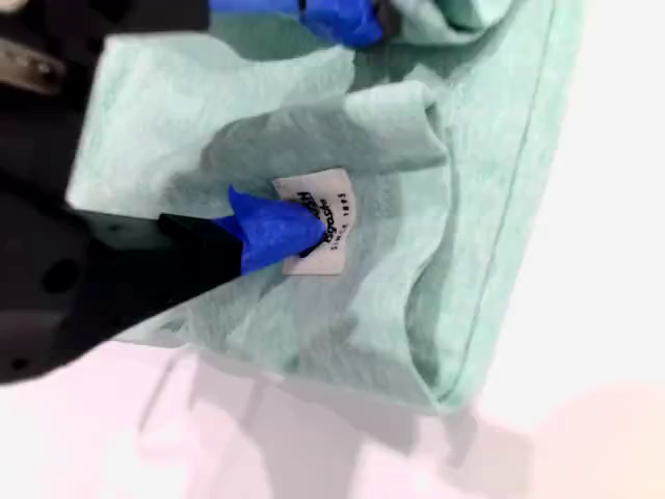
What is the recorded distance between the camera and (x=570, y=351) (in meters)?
0.092

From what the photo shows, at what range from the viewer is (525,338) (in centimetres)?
9.7

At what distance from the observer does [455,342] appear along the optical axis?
0.094 m
